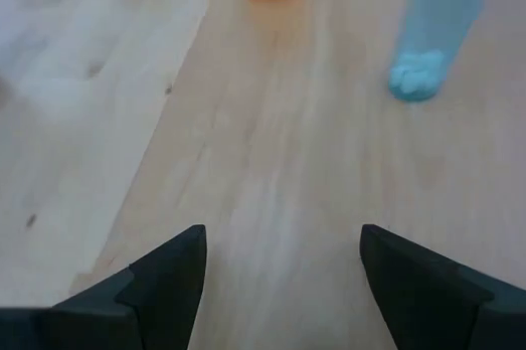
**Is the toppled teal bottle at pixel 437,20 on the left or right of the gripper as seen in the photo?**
right

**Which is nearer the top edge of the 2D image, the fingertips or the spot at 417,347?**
the fingertips

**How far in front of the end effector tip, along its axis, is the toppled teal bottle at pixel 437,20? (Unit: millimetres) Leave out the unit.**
28

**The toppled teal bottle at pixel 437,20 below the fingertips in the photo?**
no

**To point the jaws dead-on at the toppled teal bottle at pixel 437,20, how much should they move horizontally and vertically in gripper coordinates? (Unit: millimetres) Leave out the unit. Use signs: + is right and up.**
53, 71

